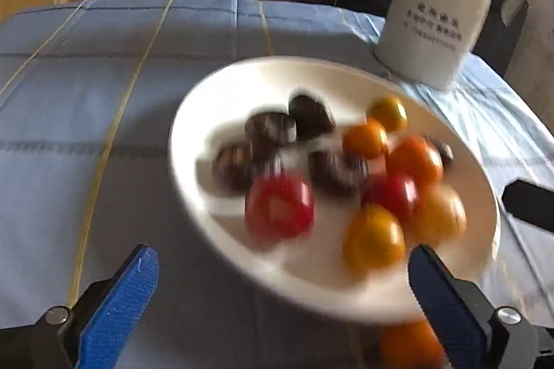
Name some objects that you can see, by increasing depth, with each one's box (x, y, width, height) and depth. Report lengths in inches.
red fruit: [245, 174, 69, 66]; 6.7 in
white plate: [169, 57, 329, 266]; 7.1 in
red fruit: [361, 172, 57, 54]; 7.8 in
orange fruit: [411, 183, 55, 66]; 7.8 in
dark brown chestnut: [213, 141, 70, 51]; 8.2 in
dark brown chestnut: [308, 150, 61, 46]; 8.7 in
orange fruit: [387, 135, 56, 53]; 8.9 in
dark brown chestnut: [244, 111, 53, 37]; 9.4 in
orange fruit: [342, 119, 46, 41]; 9.5 in
dark brown chestnut: [288, 92, 47, 49]; 9.9 in

